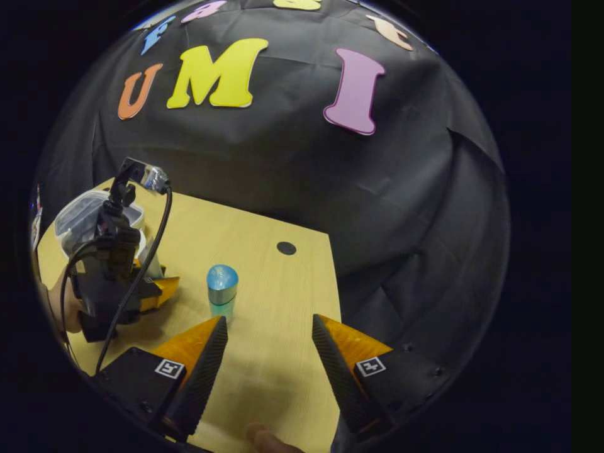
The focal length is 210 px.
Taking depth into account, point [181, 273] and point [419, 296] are 86 centimeters apart.
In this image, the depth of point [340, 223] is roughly 74 centimeters.
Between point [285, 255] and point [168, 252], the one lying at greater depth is point [285, 255].
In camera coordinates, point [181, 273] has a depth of 39 centimeters.
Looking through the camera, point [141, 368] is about 4 centimeters away.
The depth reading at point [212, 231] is 55 centimeters.
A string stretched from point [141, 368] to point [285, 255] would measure 51 centimeters.
